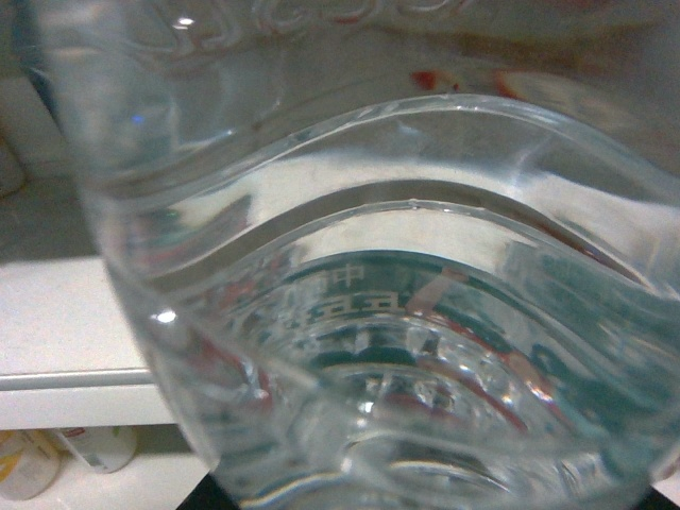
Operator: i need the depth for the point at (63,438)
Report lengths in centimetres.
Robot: Approx. 47.0 cm
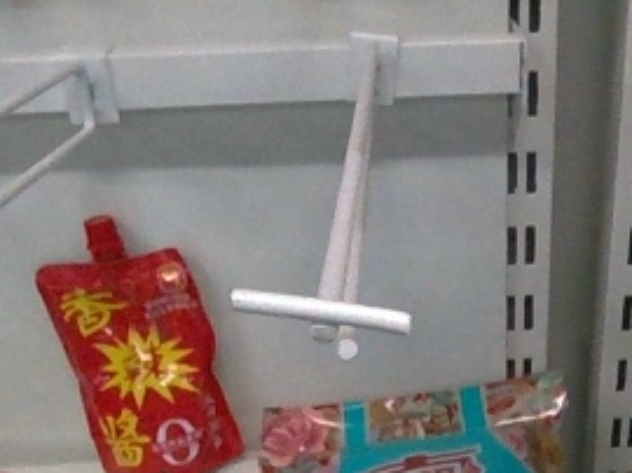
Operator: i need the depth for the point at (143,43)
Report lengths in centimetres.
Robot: Approx. 52.6 cm
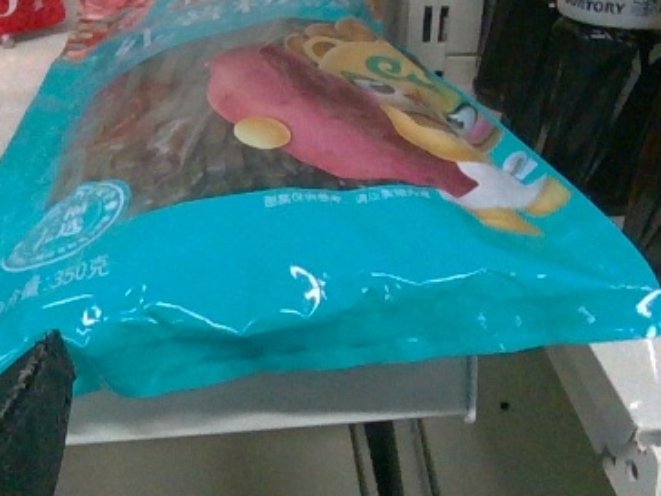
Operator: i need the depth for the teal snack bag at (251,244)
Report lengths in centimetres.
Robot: Approx. 20.1 cm
